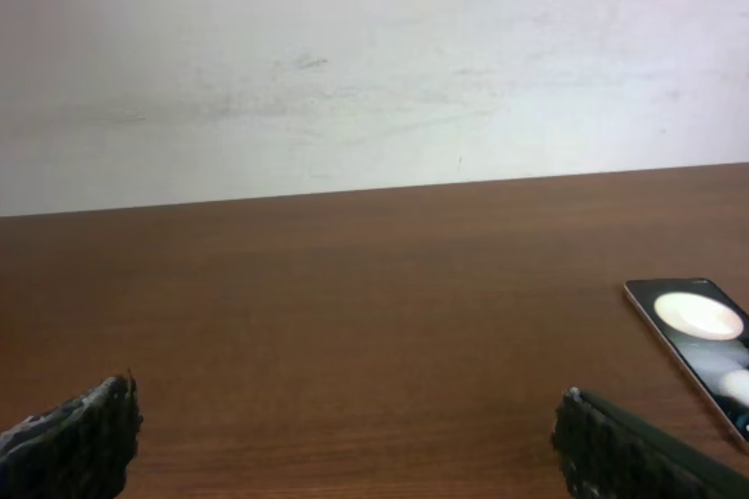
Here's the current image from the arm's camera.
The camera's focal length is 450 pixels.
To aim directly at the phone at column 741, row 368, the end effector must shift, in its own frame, down.
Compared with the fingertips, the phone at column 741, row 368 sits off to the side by 10.2 in to the right.
